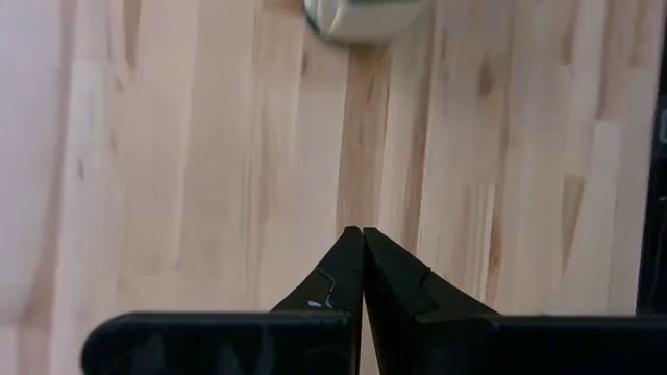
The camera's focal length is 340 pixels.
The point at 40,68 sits 255mm from the camera.
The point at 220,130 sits 290mm from the camera.
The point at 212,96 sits 287mm from the camera.
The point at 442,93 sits 344mm from the camera.
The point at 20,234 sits 255mm from the camera.
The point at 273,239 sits 304mm from the camera.
